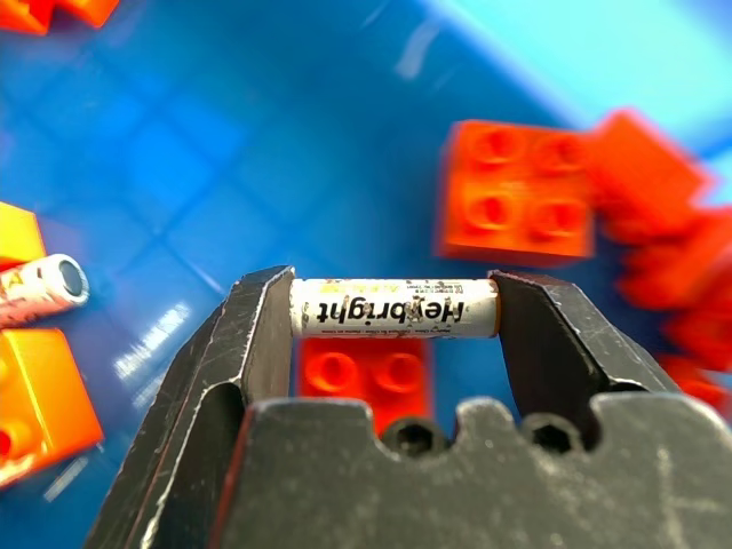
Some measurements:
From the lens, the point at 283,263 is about 0.12 m away.
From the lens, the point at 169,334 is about 0.12 m away.
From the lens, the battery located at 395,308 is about 0.10 m away.
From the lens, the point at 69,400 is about 0.11 m away.
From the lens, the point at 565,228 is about 0.10 m away.
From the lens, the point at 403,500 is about 0.05 m away.
